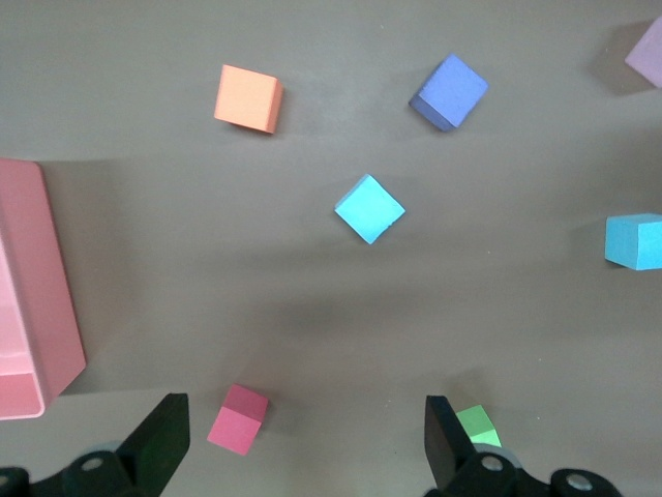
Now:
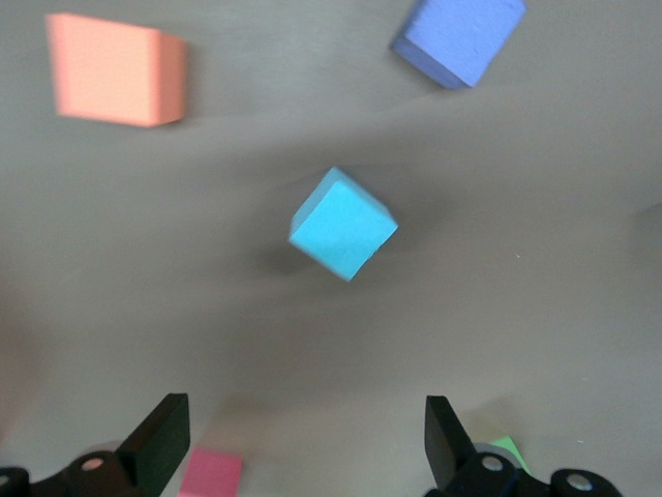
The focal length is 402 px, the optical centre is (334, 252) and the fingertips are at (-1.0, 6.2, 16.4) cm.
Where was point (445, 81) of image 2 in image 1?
[441, 125]
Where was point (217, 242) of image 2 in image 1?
[285, 214]
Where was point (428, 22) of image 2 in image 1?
[432, 88]
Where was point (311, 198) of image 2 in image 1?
[352, 189]
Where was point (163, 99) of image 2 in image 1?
[271, 118]
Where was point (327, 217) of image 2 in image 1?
[361, 198]
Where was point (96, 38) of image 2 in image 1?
[242, 79]
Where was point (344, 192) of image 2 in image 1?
[373, 183]
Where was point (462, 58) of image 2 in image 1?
[452, 111]
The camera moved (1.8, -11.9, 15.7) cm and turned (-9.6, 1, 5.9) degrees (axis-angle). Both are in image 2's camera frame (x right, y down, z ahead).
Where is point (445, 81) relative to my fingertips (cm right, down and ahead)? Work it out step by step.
Same point in image 1: (441, 125)
Lens distortion: small
Corrected for the turn = (441, 125) rotated by (9.6, -1, -5.9) degrees = (423, 36)
Shift in y = 36 - 81 = -45 px
Pixels from centre = 36 - 252 = -216 px
Depth = (focal length · move down - pixels from centre · move ahead) / shift = (402 · (-11.9) - (-216) · 15.7) / (-45) = (-4783.8 - (-3391.2)) / (-45) = -1392.6 / (-45) = 30.9 cm
Right of the camera ≈ 8.6 cm
Down from the camera ≈ -13.3 cm
From the fingertips = (right, down, depth) - fingertips = (8.6, -13.3, 30.9) - (-1.0, 6.2, 16.4) = (9.6, -19.5, 14.5) cm
Would closing now pinch that exact spot? no
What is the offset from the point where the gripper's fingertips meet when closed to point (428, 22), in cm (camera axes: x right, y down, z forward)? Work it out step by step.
Same point in image 1: (432, 88)
Lens distortion: small
Corrected for the turn = (432, 88) rotated by (9.6, -1, -5.9) degrees = (411, -6)
Shift in y = -6 - 22 = -28 px
Pixels from centre = -6 - 252 = -258 px
Depth = (focal length · move down - pixels from centre · move ahead) / shift = (402 · (-11.9) - (-258) · 15.7) / (-28) = (-4783.8 - (-4050.6)) / (-28) = -733.2 / (-28) = 26.2 cm
Right of the camera ≈ 6.2 cm
Down from the camera ≈ -15.2 cm
From the fingertips = (right, down, depth) - fingertips = (6.2, -15.2, 26.2) - (-1.0, 6.2, 16.4) = (7.2, -21.4, 9.8) cm
Would closing now pinch that exact spot? no
